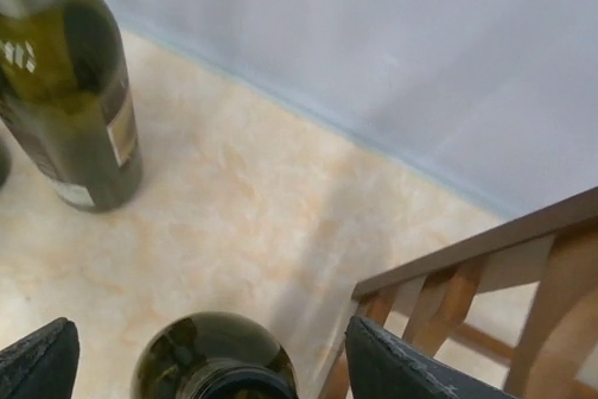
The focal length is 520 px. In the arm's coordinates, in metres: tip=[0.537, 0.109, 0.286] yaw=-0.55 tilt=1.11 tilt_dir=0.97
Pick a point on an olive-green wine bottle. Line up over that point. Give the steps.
Olive-green wine bottle: pixel (45, 50)
Where the gripper would land: (198, 342)
Gap right in the image ≈ -0.069 m
Gap up in the image ≈ 0.122 m
Image right, in the arm's axes = (cos(yaw), sin(yaw)) = (cos(-0.55), sin(-0.55)) = (0.853, -0.523)
Image up, in the arm's axes = (-sin(yaw), cos(yaw)) = (0.523, 0.853)
Move = gap right * image right + gap up * image up = -0.069 * (0.853, -0.523) + 0.122 * (0.523, 0.853) = (0.005, 0.140) m
Target = tip + move = (0.537, 0.109) + (0.005, 0.140) = (0.542, 0.249) m
Length of the move = sqrt(0.005^2 + 0.140^2) = 0.140 m
Already lined up (within 0.02 m)? 0.140 >= 0.02, so no
